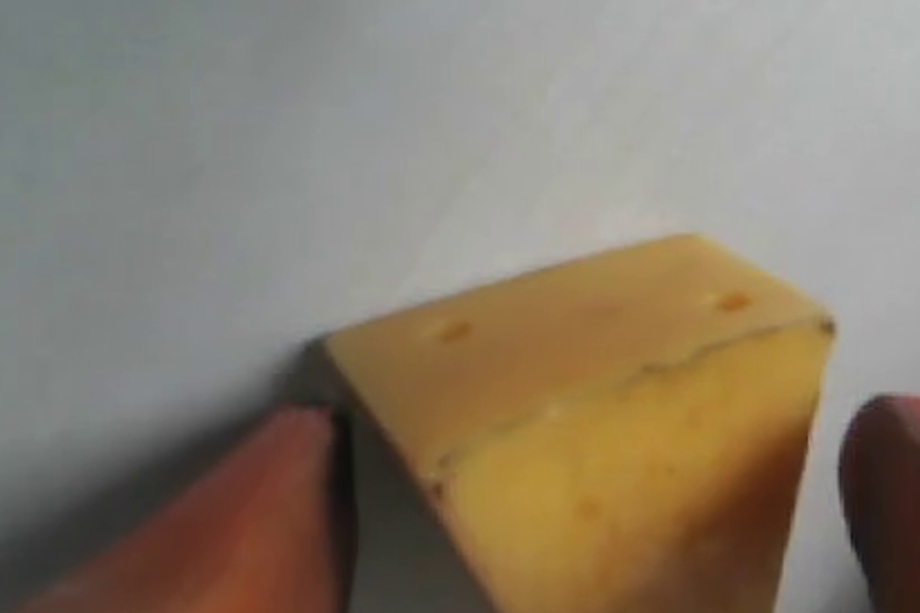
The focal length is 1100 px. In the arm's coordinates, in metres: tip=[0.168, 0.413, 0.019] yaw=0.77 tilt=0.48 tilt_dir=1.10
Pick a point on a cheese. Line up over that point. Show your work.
Cheese: at (583, 547)
Spot straight below the gripper: (619, 476)
Gap right in the picture ≈ -0.008 m
Gap up in the picture ≈ -0.002 m
Picture right, in the arm's axes = (cos(yaw), sin(yaw)) = (cos(0.77), sin(0.77)) = (0.718, 0.696)
Picture up, in the arm's axes = (-sin(yaw), cos(yaw)) = (-0.696, 0.718)
Move = gap right × picture right + gap up × picture up = -0.008 × (0.718, 0.696) + (-0.002) × (-0.696, 0.718) = (-0.004, -0.007) m
Target = tip + move = (0.168, 0.413) + (-0.004, -0.007) = (0.164, 0.406) m
Length of the move = √((-0.004)² + (-0.007)²) = 0.008 m
Already lined up (within 0.02 m)? 0.008 < 0.02, so yes
